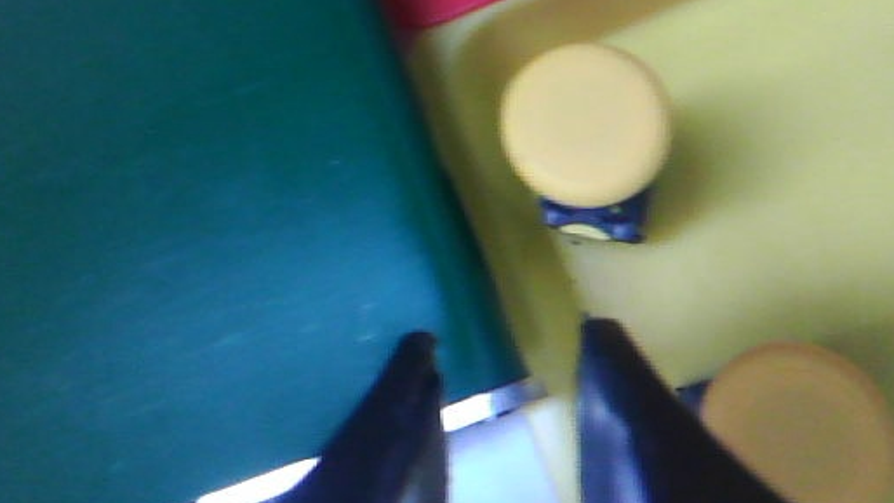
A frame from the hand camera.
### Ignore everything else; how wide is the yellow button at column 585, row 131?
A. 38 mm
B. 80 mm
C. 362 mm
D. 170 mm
A

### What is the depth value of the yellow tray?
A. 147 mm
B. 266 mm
B

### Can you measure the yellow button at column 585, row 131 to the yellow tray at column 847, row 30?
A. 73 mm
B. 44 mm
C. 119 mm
C

